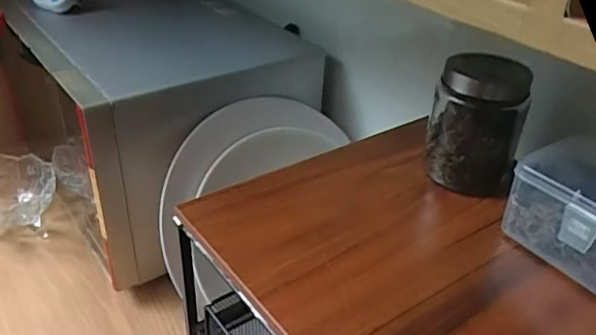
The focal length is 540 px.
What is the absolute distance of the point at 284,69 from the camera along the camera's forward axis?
2.193 feet

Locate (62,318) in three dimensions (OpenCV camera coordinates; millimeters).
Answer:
(-285, 182, 652)

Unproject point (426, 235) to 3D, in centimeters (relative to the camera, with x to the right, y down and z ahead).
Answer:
(9.9, 5.2, 41.6)

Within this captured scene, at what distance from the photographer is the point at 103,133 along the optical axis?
550 millimetres

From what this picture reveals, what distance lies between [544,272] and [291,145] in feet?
1.16

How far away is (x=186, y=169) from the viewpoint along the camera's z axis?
1.974 feet

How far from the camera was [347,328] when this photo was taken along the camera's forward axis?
334 millimetres

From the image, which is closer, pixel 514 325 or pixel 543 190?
pixel 514 325

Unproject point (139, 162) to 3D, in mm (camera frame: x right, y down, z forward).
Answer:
(-170, -6, 580)

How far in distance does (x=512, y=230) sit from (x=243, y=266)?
206 mm

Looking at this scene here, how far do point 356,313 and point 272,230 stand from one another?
0.10 m

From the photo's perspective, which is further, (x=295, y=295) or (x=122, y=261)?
(x=122, y=261)

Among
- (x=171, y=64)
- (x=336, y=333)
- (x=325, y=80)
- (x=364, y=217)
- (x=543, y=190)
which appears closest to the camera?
(x=336, y=333)

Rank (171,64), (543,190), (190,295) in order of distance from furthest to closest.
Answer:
(171,64)
(190,295)
(543,190)

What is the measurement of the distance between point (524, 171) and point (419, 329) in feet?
0.47

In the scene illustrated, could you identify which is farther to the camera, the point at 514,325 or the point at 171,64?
the point at 171,64

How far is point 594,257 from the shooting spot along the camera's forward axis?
360 millimetres

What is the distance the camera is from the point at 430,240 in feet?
1.35

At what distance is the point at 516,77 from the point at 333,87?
346mm

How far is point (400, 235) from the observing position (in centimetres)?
41.1

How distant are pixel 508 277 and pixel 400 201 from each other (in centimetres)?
10.7

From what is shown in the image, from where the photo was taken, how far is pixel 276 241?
1.306 ft

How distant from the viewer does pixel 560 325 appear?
344 millimetres
